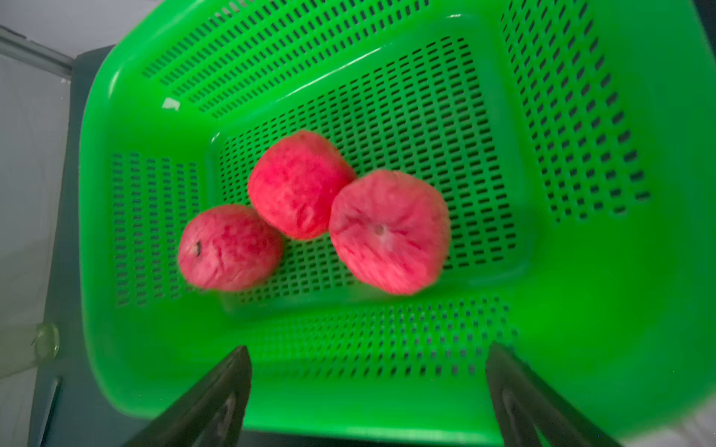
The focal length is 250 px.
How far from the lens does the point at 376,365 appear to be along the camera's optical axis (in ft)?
0.423

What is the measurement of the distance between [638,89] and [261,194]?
18.4 centimetres

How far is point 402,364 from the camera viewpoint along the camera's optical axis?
0.124 meters

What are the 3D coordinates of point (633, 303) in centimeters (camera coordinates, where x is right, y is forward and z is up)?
(10.4, 9.6, -3.0)

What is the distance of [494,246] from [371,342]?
3.84 inches

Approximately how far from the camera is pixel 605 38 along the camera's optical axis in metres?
0.106

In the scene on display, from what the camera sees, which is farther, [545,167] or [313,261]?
[313,261]

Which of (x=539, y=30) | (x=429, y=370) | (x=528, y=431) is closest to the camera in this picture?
(x=528, y=431)

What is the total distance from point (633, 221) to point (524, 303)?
0.059 meters

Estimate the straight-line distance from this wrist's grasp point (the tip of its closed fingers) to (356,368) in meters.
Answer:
0.042

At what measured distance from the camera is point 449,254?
0.173 meters

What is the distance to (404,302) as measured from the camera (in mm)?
173

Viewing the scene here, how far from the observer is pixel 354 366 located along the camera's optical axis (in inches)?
5.22

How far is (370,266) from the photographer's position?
0.133 m

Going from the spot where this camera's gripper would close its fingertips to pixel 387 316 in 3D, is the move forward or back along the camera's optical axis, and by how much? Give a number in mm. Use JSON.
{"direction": "forward", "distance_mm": 69}

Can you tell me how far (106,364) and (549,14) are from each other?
340 millimetres

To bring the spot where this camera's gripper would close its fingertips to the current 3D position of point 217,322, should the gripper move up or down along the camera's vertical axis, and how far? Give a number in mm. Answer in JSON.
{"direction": "down", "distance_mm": 35}

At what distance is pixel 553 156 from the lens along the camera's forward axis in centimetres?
14.2

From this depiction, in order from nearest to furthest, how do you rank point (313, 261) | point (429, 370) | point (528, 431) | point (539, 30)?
point (528, 431) → point (429, 370) → point (539, 30) → point (313, 261)

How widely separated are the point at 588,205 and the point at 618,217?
1.6 cm

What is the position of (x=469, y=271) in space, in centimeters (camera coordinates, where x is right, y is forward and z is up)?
(7.2, 16.9, -3.2)

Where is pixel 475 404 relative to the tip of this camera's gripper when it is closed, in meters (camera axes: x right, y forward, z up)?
(0.043, 0.002, -0.016)

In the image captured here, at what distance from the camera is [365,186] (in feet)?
0.452

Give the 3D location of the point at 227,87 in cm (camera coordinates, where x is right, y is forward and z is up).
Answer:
(-12.3, 23.0, 11.4)

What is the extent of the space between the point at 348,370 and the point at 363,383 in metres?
0.012

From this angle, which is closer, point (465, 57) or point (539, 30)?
point (539, 30)
